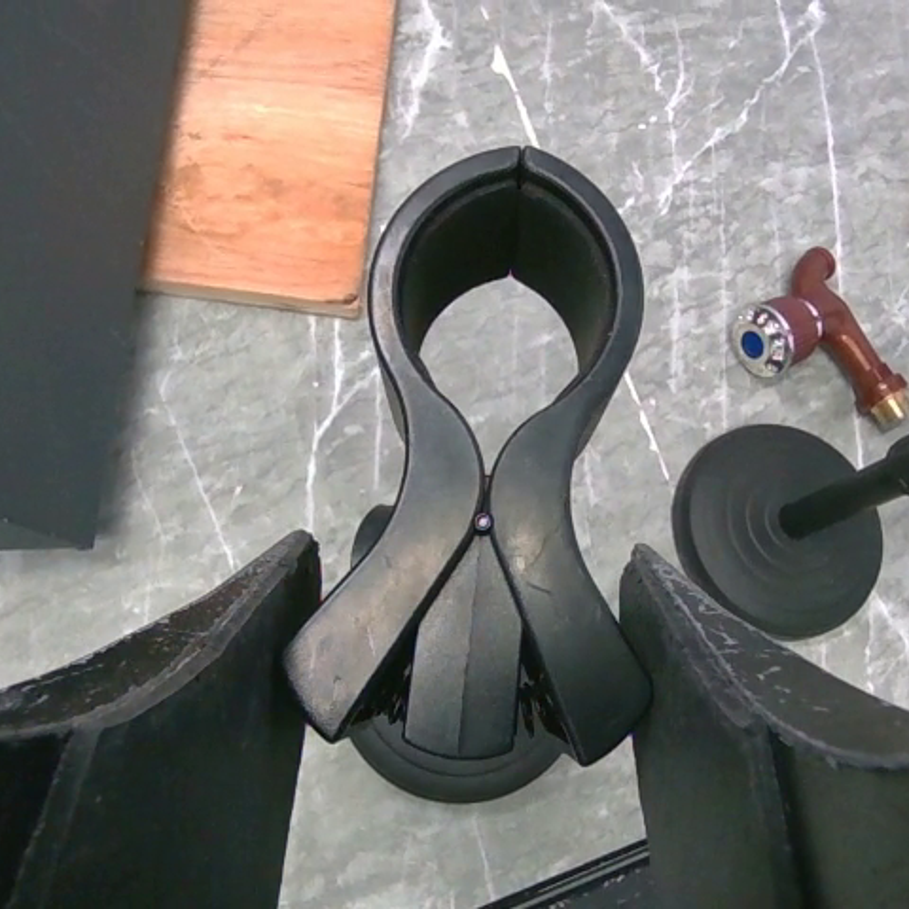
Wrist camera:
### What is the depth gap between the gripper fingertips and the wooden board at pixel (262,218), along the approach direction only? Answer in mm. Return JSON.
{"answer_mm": 264}

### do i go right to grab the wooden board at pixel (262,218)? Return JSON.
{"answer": false}

